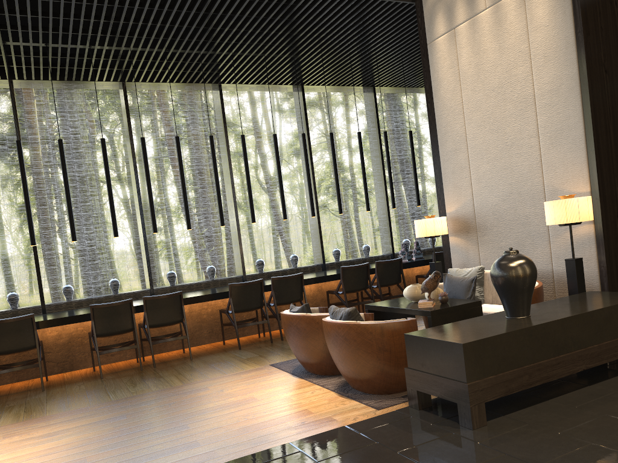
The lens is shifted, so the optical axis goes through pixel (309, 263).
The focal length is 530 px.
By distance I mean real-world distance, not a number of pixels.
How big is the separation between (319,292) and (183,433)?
14.8 feet

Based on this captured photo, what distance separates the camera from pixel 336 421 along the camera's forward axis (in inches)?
142

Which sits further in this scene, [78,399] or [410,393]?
[78,399]

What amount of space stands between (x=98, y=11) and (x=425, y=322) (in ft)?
16.9

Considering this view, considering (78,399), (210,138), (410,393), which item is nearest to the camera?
(410,393)

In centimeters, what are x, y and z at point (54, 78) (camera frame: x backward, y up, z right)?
(-757, 263, -361)

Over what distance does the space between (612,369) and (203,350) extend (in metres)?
4.64

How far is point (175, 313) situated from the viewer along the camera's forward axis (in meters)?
6.37

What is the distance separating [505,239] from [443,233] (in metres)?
0.74

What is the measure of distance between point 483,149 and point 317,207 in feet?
13.2

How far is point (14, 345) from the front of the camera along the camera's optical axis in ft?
18.5

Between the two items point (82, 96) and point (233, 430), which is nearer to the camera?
point (233, 430)

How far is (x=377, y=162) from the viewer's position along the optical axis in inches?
400

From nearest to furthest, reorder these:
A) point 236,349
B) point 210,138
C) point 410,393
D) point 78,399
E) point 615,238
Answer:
1. point 410,393
2. point 615,238
3. point 78,399
4. point 236,349
5. point 210,138

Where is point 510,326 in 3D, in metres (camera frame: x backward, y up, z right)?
(-3.47, -0.41, 1.31)

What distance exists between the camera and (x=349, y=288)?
7.45 meters

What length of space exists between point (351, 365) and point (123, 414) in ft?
6.39

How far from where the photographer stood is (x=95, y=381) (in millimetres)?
5814

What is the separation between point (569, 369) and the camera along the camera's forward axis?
3.52 meters

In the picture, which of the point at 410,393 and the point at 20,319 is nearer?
the point at 410,393

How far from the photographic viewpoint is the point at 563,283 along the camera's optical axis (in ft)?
16.8

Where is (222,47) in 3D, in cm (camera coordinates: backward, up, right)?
(-774, 313, -126)

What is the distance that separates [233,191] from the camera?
28.7 feet
